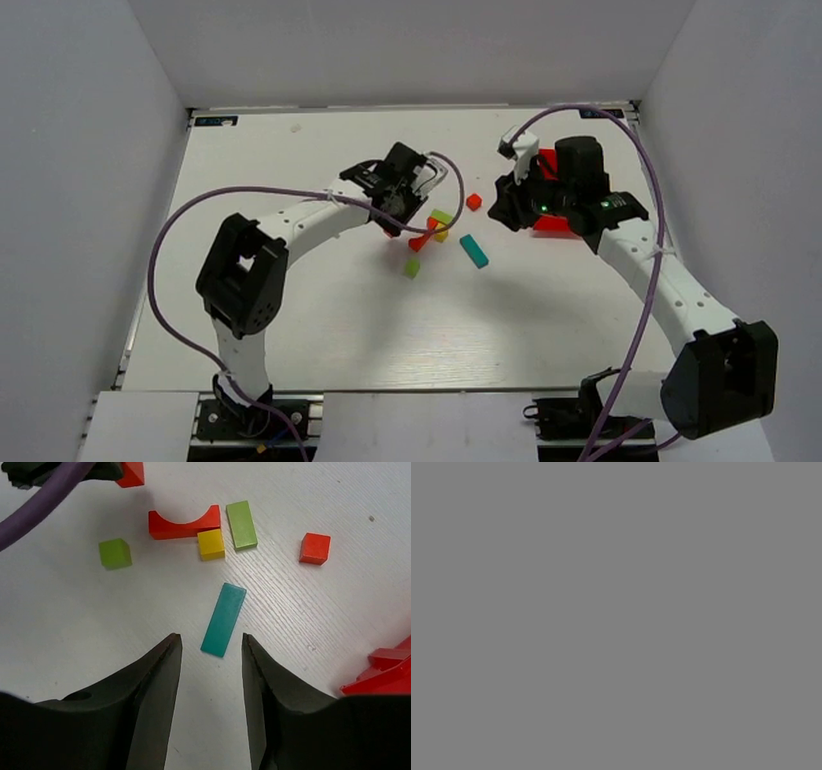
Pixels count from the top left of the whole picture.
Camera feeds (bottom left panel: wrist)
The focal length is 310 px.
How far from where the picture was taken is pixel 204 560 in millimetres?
336

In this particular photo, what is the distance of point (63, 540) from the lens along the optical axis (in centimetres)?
36.0

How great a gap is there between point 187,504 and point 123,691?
30.2cm

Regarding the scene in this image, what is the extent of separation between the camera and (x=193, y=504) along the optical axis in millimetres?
346

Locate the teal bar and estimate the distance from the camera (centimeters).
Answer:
(223, 618), 32.3 centimeters

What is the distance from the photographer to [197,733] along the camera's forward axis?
0.325 meters

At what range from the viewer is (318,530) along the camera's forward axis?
328 millimetres

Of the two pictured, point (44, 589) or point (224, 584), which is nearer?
point (224, 584)

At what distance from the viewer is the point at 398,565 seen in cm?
31.6

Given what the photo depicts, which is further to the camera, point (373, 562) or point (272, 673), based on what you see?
point (373, 562)

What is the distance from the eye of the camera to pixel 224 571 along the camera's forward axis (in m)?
0.336

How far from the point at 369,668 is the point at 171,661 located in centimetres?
26.2

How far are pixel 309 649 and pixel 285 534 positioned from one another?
127 millimetres

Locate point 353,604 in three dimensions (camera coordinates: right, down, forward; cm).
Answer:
(15.8, -1.3, 31.8)

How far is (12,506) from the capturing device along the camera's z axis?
0.370 m

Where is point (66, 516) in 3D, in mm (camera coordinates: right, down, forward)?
(-161, -115, 361)

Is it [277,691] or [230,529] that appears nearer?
[277,691]

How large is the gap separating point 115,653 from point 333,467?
1.047ft
